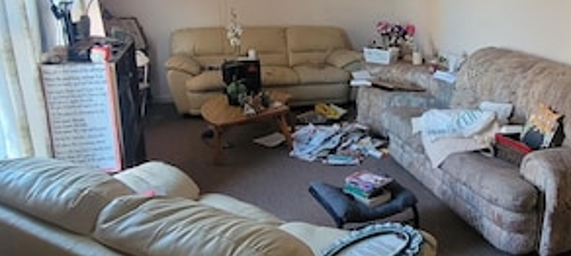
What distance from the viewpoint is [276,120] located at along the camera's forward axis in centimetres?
447

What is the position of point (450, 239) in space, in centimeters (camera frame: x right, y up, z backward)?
(95, -64, -273)

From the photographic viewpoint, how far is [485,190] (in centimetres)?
255

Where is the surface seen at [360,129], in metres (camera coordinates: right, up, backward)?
(0.70, -0.02, -4.47)

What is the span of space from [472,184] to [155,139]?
300 cm

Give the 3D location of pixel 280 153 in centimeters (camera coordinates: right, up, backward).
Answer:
(0, -20, -421)

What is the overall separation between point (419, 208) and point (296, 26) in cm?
336

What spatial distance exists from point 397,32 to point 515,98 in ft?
7.67

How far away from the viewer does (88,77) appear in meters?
2.76

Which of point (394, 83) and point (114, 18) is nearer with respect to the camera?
point (394, 83)

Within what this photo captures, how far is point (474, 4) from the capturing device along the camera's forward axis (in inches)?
165

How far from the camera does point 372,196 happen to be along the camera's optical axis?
2.67 metres

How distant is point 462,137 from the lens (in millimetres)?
3052

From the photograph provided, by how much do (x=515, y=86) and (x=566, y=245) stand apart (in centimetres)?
120

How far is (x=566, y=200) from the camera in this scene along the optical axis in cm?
231

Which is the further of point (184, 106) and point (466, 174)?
point (184, 106)

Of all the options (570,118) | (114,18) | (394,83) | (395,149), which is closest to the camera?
(570,118)

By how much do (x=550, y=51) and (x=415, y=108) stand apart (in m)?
1.15

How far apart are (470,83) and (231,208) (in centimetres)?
224

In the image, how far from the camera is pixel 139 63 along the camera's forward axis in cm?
513

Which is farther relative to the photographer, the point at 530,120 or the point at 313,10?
the point at 313,10

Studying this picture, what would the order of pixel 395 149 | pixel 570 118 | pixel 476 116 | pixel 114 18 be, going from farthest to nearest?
pixel 114 18 > pixel 395 149 > pixel 476 116 > pixel 570 118

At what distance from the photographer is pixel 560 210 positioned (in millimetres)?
2326
